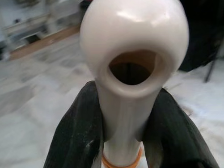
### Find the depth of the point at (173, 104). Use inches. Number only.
2.9

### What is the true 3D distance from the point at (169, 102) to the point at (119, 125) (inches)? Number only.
0.9

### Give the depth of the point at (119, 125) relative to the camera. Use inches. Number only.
2.8

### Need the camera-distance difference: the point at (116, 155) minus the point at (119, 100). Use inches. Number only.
1.3

